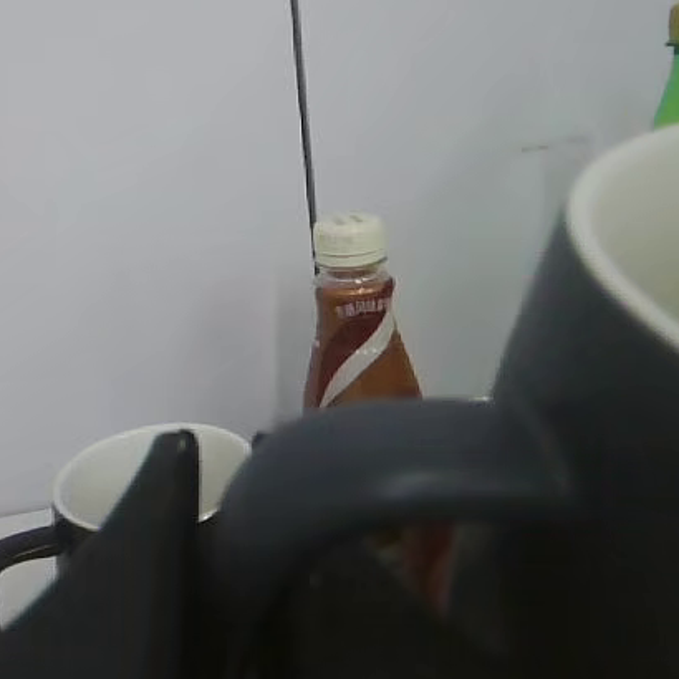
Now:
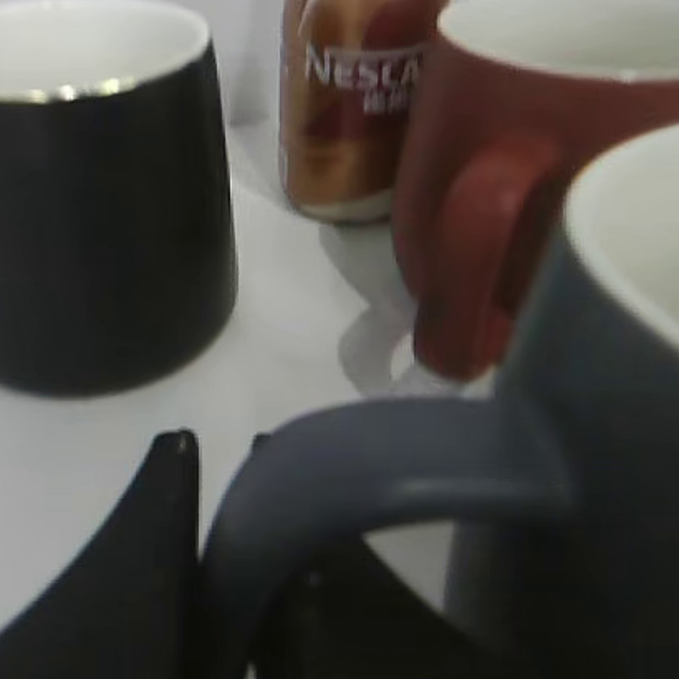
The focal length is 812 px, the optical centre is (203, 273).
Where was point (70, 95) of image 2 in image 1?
hidden
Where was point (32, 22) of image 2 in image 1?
[131, 446]
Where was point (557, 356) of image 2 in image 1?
on the gripper
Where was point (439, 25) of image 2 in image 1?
hidden
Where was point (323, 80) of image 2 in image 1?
hidden
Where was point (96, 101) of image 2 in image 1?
hidden
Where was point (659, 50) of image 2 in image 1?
hidden
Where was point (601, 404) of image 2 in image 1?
on the gripper
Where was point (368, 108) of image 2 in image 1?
hidden
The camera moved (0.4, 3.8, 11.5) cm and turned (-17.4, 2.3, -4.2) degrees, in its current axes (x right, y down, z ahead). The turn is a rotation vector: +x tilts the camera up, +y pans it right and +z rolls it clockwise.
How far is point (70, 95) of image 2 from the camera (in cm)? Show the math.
Match in image 1: hidden, so can't triangulate
Estimated depth ≈ 18.1 cm
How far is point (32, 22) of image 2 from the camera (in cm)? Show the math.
Match in image 1: (131, 446)
Lens distortion: small
With the camera's turn undone = (131, 446) rotated by (17.4, -2.3, 4.2) degrees = (96, 190)
Shift in y = 190 − 22 = 168 px
Pixels from centre = 190 − 273 = -83 px
Depth = (focal length × move down − pixels from centre × move ahead) / shift = (812 × 3.8 − (-83) × 11.5) / 168 = (3085.6 − (-954.5)) / 168 = 4040.1 / 168 = 24.0 cm
